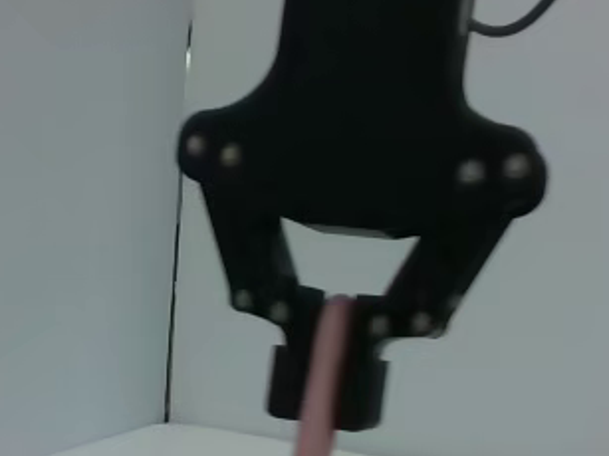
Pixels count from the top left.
Tell me the depth offset from the surface at (64,193) to the surface at (161,248).
12.8cm.
Between the surface at (197,14) and the surface at (161,248), how far is it?
18.7cm.
From the camera, how far is the surface at (42,62)?
77.2cm.
